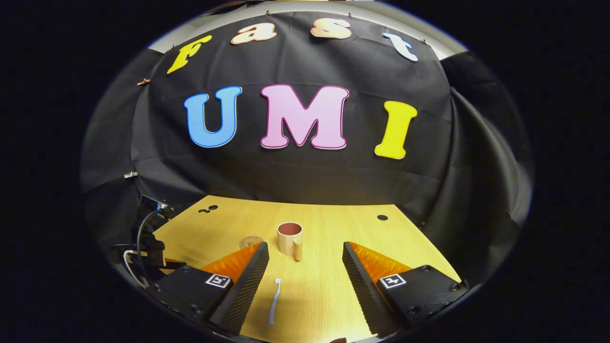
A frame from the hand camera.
When the spot at pixel (384, 157) and the spot at pixel (312, 195) are compared by distance to the camera, the closer is the spot at pixel (384, 157).
Comparing how far the spot at pixel (279, 290) and the spot at pixel (420, 175) are from the camera, the nearer is the spot at pixel (279, 290).
The camera is separated from the spot at pixel (240, 125) by five hundred seventy-one millimetres.
From the lens, the spot at pixel (296, 71) is about four hundred ninety millimetres away.
The segment joining the spot at pixel (240, 125) and the spot at pixel (420, 175) has a length of eight hundred ninety-one millimetres.
The actual distance between the spot at pixel (312, 195) and the spot at pixel (421, 168) is close to five hundred eighty millimetres.
From where the picture was taken, the spot at pixel (421, 168) is about six hundred six millimetres away.
